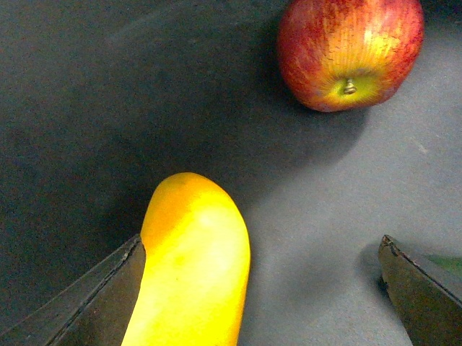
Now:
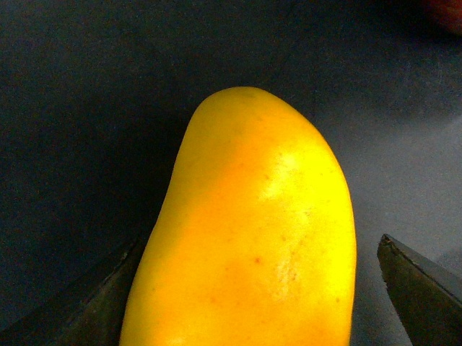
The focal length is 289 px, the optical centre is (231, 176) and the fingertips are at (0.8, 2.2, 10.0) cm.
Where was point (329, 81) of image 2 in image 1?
[246, 148]
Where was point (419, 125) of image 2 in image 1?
[310, 172]
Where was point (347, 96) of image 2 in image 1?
[260, 158]
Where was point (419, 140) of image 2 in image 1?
[311, 183]
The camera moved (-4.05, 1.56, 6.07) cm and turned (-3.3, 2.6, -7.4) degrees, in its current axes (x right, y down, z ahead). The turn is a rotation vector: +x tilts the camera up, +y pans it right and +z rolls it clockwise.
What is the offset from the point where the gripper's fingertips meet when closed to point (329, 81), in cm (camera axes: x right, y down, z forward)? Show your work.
In image 1: (246, 148)
Lens distortion: small
Without the rotation = (246, 148) rotated by (3.3, -2.6, 7.4) degrees = (238, 133)
Disparity in x = 238 - 329 = -91 px
Pixels from centre = 238 - 231 = 7 px
Depth = (focal length * move right - pixels from centre * move ahead) / disparity = (289 * (-4.05) - 7 * 6.07) / (-91) = (-1170.45 - 42.49) / (-91) = -1212.94 / (-91) = 13.3 cm
Right of the camera ~ 4.6 cm
Down from the camera ~ -4.5 cm
From the fingertips = (right, down, depth) - fingertips = (4.6, -4.5, 13.3) - (0.8, 2.2, 10.0) = (3.8, -6.7, 3.3) cm
Is that point where the fingertips would close? no
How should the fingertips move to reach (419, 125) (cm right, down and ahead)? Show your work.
In image 1: (310, 172)
Lens distortion: small
Without the rotation = (310, 172) rotated by (3.3, -2.6, 7.4) degrees = (297, 165)
Disparity in x = 297 - 419 = -122 px
Pixels from centre = 297 - 231 = 66 px
Depth = (focal length * move right - pixels from centre * move ahead) / disparity = (289 * (-4.05) - 66 * 6.07) / (-122) = (-1170.45 - 400.62) / (-122) = -1571.07 / (-122) = 12.9 cm
Right of the camera = (x - centre x) * depth / focal length = (419 - 231) * 12.9 / 289 = 8.4 cm
Down from the camera = (y - centre y) * depth / focal length = (125 - 176) * 12.9 / 289 = -2.3 cm
From the fingertips = (right, down, depth) - fingertips = (8.4, -2.3, 12.9) - (0.8, 2.2, 10.0) = (7.6, -4.5, 2.9) cm
Is that point where the fingertips would close? no
